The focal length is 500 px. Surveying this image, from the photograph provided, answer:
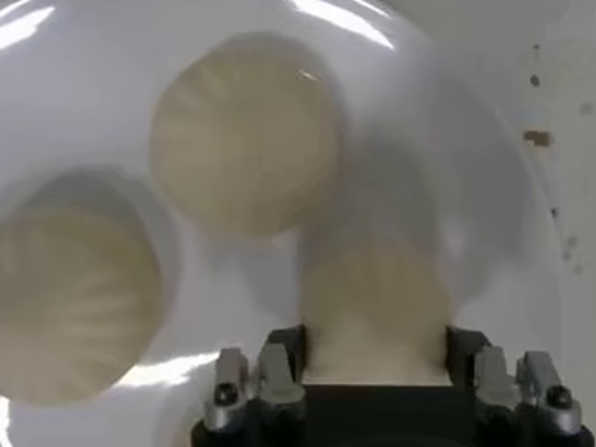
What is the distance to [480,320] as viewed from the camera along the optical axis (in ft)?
0.757

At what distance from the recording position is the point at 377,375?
0.214 metres

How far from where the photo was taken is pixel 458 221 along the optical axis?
23.2 centimetres

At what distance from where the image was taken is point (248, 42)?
0.225m

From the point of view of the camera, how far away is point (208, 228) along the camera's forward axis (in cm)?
22.9

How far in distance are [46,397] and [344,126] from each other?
168 mm

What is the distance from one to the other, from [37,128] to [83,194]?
34mm

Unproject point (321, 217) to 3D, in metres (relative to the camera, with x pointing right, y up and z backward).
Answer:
(0.012, 0.003, -0.244)

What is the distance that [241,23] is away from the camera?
224 mm

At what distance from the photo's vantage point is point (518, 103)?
240 millimetres

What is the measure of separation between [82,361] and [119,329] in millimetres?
18

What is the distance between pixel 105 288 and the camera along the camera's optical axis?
8.52 inches

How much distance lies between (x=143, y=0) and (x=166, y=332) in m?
0.146

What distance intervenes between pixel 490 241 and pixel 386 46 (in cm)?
10.4

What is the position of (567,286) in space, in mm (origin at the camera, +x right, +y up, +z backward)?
(135, -32, -239)

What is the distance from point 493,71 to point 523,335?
0.130m

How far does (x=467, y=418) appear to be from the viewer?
145 millimetres

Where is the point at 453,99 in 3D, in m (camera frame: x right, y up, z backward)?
(0.073, 0.058, -0.229)
